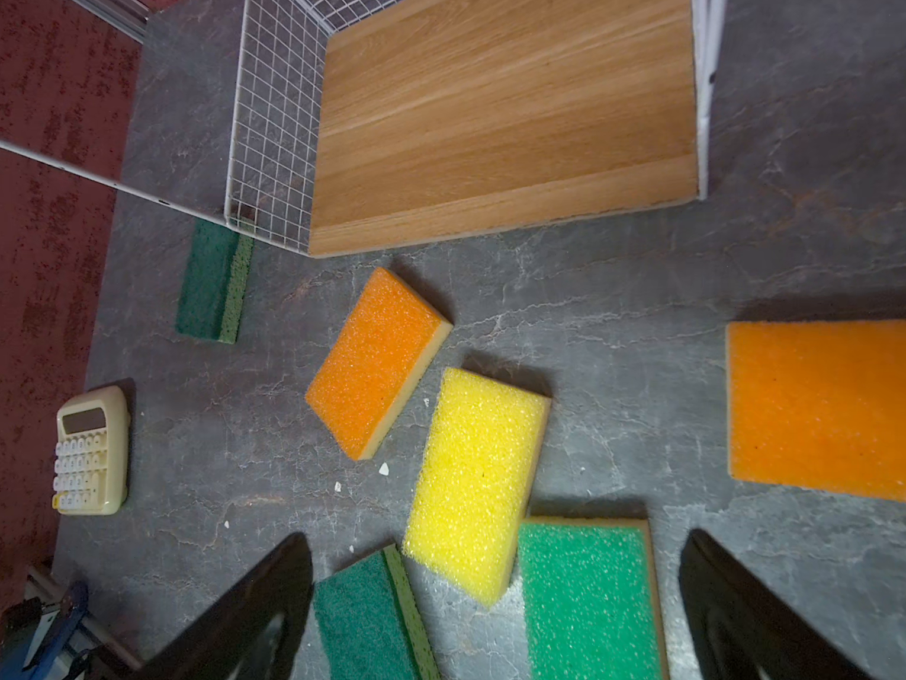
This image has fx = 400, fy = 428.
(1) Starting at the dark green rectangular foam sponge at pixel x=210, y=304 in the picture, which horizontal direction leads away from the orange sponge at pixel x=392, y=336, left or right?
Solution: Left.
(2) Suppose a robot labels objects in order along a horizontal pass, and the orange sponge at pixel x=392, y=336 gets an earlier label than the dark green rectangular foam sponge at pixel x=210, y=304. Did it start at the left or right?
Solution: Right.
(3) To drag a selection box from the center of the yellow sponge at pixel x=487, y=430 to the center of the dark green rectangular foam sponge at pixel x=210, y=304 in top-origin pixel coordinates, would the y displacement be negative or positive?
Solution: Negative.
